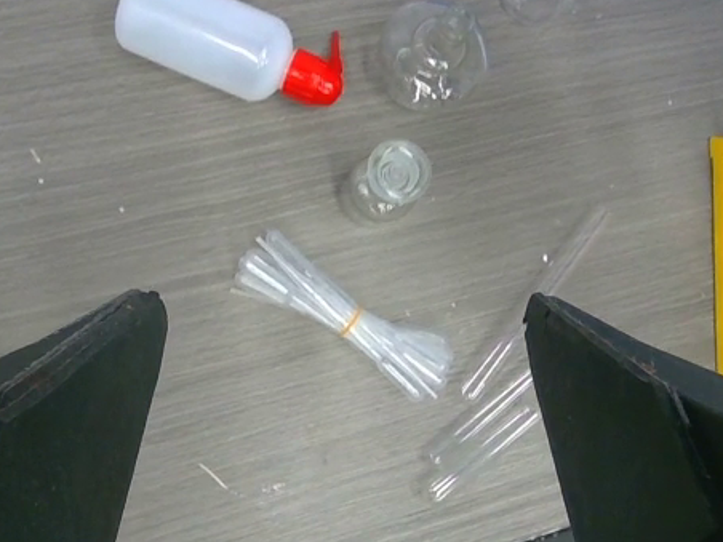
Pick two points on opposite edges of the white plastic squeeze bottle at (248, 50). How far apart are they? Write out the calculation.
Physical size ≈ 15.0 cm
Edges: (119, 1), (343, 86)
Size in the image = √((343 - 119)² + (86 - 1)²) = 240 px
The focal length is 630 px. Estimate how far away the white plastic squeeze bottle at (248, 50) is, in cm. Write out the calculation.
Distance = focal length · physical size / size in the image = 630 · 15.0 / 240 = 39.4 cm
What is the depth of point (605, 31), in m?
0.508
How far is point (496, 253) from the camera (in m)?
0.464
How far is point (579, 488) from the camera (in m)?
0.115
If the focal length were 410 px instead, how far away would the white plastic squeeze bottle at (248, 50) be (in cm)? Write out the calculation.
Distance = focal length · physical size / size in the image = 410 · 15.0 / 240 = 25.6 cm
